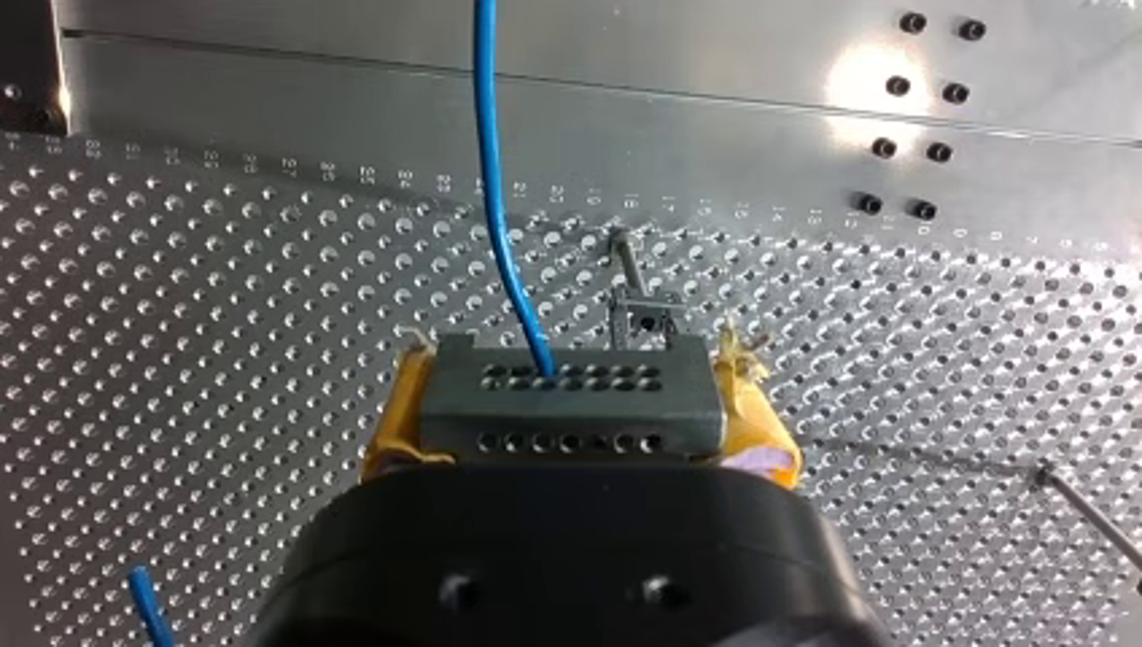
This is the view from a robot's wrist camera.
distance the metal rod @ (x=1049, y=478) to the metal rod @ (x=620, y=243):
12.0 in.
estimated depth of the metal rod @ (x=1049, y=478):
19.5 in.
